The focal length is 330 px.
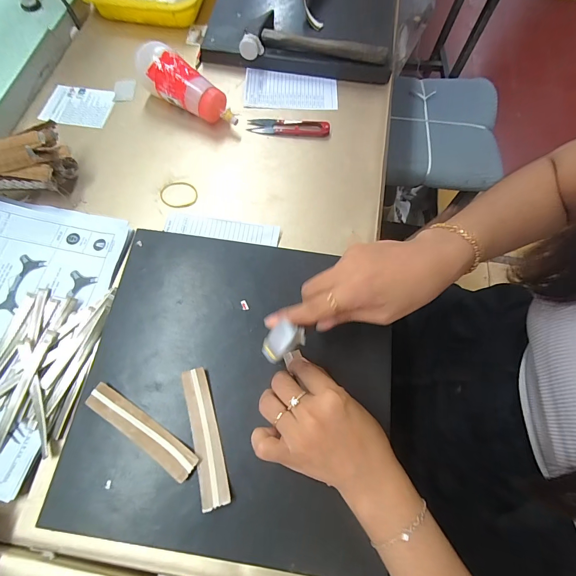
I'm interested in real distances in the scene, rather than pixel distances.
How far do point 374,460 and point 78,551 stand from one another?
28.2 cm

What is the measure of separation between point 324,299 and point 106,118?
1.449 ft

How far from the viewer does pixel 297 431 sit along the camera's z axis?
254 mm

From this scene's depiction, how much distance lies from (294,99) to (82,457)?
0.52 meters

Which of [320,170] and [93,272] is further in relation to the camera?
[320,170]

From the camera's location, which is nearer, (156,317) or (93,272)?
(156,317)

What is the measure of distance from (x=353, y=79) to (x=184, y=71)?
254mm

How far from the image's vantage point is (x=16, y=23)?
1.655 ft

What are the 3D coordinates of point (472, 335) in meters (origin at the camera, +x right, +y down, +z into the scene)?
(0.232, 0.060, 0.410)

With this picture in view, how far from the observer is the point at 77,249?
397 mm

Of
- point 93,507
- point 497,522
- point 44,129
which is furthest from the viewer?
point 44,129

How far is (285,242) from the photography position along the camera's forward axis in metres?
0.41

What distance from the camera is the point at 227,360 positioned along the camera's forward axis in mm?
334

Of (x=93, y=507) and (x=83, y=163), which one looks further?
(x=83, y=163)

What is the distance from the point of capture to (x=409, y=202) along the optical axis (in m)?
1.06

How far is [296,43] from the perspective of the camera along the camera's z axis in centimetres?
48.9

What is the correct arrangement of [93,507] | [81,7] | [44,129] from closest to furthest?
1. [93,507]
2. [44,129]
3. [81,7]

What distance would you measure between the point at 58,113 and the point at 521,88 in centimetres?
183.9

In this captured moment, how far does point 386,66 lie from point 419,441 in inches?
20.94

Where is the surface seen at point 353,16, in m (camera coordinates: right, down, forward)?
(0.114, -0.474, 0.568)

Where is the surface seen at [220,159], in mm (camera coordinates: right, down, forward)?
(-94, -179, 455)

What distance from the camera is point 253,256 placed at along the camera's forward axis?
378 millimetres

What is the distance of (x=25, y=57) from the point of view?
480mm
